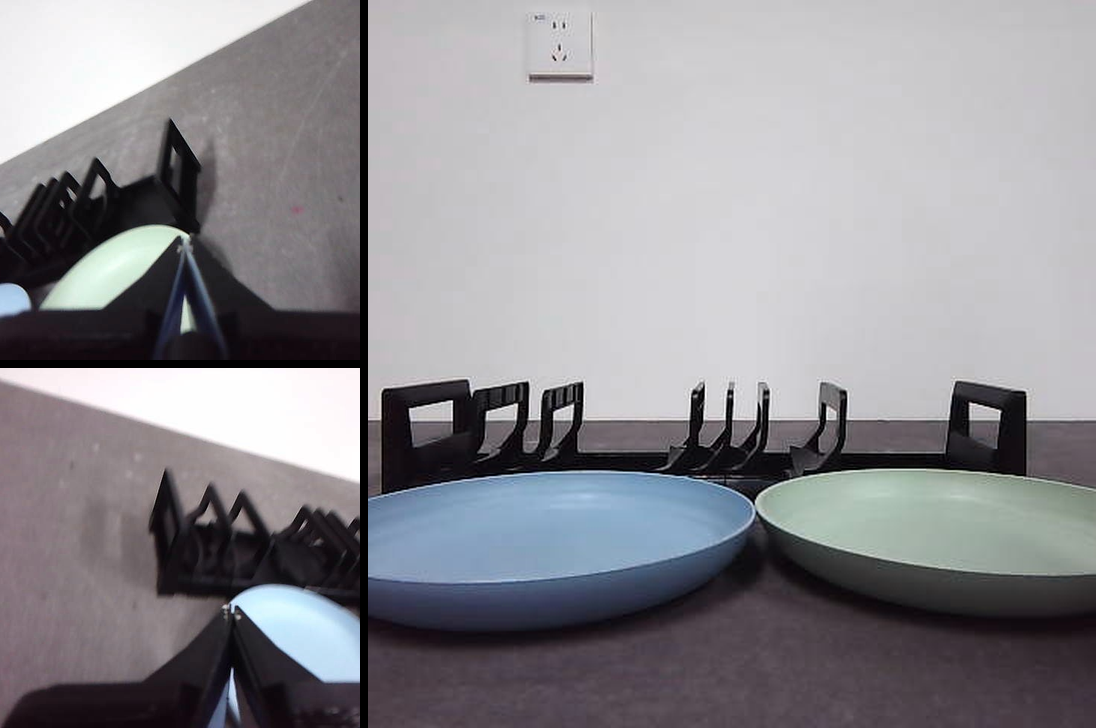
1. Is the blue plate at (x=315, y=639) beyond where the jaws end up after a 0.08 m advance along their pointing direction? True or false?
true
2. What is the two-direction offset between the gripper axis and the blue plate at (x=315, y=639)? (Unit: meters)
right: 0.089 m, down: 0.146 m
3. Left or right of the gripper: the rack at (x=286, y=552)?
right
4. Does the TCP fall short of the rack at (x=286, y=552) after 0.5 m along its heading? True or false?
false
